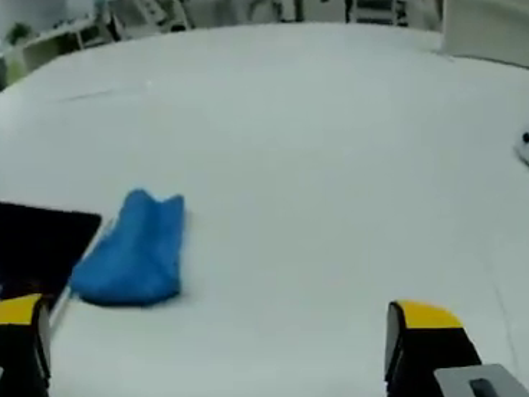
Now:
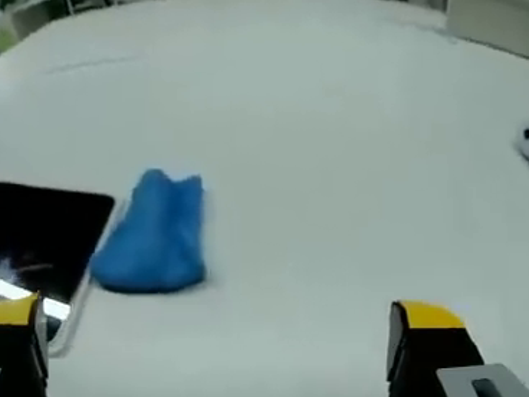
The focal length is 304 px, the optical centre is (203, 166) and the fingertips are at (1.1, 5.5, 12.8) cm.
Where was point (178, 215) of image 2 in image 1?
[159, 232]
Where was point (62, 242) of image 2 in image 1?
[49, 256]
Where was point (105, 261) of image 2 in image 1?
[85, 275]
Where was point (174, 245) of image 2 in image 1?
[153, 260]
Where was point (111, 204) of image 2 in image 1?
[98, 222]
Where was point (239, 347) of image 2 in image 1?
[214, 362]
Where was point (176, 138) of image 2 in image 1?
[166, 162]
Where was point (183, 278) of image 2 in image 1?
[159, 291]
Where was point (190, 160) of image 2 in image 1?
[178, 181]
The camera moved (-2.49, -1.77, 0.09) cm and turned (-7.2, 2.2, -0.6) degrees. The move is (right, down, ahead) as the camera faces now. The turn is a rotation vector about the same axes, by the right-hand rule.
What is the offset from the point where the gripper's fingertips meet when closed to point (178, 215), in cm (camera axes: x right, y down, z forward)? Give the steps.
In image 1: (159, 232)
Lens distortion: small
Without the rotation = (159, 232) rotated by (7.2, -2.2, 0.6) degrees = (147, 193)
Shift in x = 147 − 178 = -31 px
Pixels from centre = 147 − 203 = -56 px
Depth = (focal length × move right − pixels from centre × move ahead) ÷ shift = (304 × (-2.49) − (-56) × 0.09) ÷ (-31) = (-756.96 − (-5.04)) ÷ (-31) = -751.92 ÷ (-31) = 24.3 cm
Right of the camera = (x − centre x) × depth ÷ focal length = (178 − 203) × 24.3 ÷ 304 = -2.0 cm
Down from the camera = (y − centre y) × depth ÷ focal length = (215 − 166) × 24.3 ÷ 304 = 3.9 cm
From the fingertips = (right, down, depth) − fingertips = (-2.0, 3.9, 24.3) − (1.1, 5.5, 12.8) = (-3.1, -1.6, 11.5) cm
Is that point where the fingertips would close? no
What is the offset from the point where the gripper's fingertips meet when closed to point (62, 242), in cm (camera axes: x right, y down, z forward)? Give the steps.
In image 1: (49, 256)
Lens distortion: too large to triangulate
Depth ≈ 25.1 cm
Right of the camera ≈ -13.0 cm
Down from the camera ≈ 7.0 cm
From the fingertips = (right, down, depth) − fingertips = (-13.0, 7.0, 25.1) − (1.1, 5.5, 12.8) = (-14.1, 1.5, 12.3) cm
Is that point where the fingertips would close? no
